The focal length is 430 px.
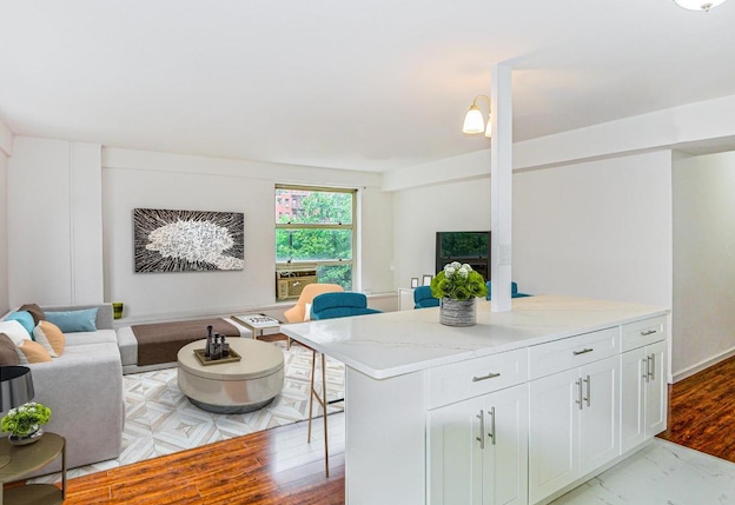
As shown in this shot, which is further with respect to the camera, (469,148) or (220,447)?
(469,148)

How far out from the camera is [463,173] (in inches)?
232

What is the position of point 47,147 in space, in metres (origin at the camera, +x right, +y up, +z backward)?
(-3.66, 1.20, -4.96)

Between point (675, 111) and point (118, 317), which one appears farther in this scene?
point (118, 317)

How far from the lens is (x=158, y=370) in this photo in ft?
15.3

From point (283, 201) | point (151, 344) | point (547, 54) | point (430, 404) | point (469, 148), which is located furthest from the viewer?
point (283, 201)

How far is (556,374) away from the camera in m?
2.23

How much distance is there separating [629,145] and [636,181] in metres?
0.40

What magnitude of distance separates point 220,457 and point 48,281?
3.62 m

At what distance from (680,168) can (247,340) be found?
4.61 m

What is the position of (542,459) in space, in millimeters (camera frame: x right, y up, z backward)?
(875, -1037, -2154)

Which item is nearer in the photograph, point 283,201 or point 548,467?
point 548,467

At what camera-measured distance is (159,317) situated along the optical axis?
228 inches

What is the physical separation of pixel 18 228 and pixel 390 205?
206 inches

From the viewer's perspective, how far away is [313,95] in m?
3.49

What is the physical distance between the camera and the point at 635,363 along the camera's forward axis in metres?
2.69

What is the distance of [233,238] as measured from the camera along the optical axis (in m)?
6.28

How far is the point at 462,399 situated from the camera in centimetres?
185

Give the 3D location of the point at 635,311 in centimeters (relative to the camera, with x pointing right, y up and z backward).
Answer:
(179, -39, -288)

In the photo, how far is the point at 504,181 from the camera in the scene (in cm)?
289

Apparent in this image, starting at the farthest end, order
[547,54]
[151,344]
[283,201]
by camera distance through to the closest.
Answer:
[283,201] > [151,344] > [547,54]

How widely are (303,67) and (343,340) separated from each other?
74.6 inches

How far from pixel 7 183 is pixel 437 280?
5014 mm
